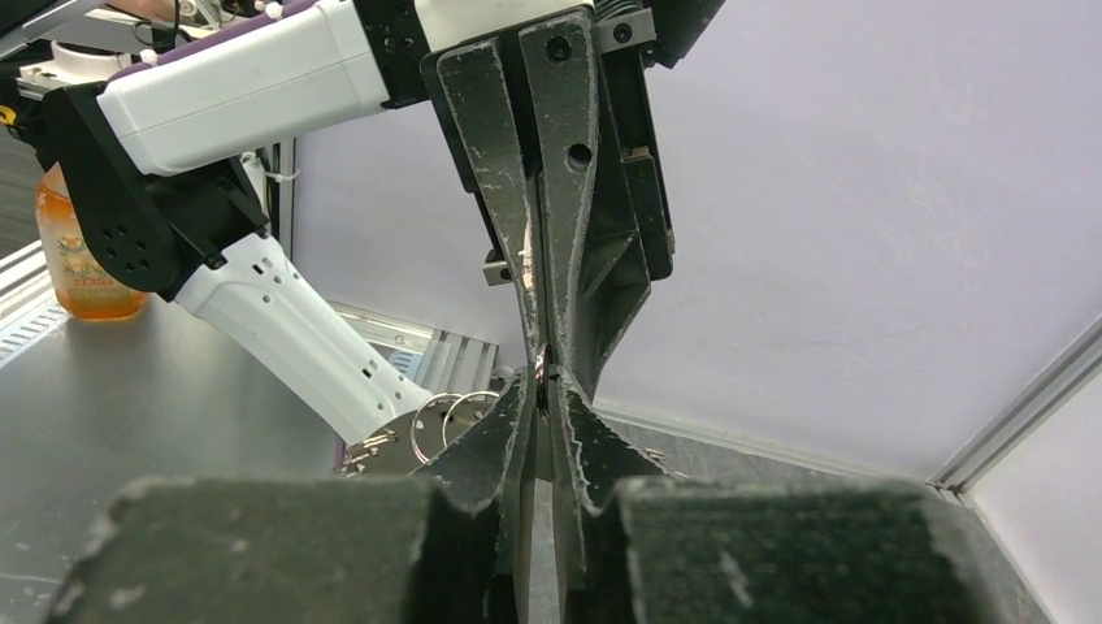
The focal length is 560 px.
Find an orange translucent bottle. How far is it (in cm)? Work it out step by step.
Pixel: (98, 299)
Endpoints: (36, 199), (116, 319)
Size in the image = √((116 − 36)² + (319 − 199)²) = 144 px
Actual size ≈ 14.1 cm
Depth = focal length × actual size / size in the image = 560 × 14.1 / 144 = 54.8 cm
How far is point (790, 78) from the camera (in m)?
0.563
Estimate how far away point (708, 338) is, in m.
0.747
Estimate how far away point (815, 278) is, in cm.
68.7
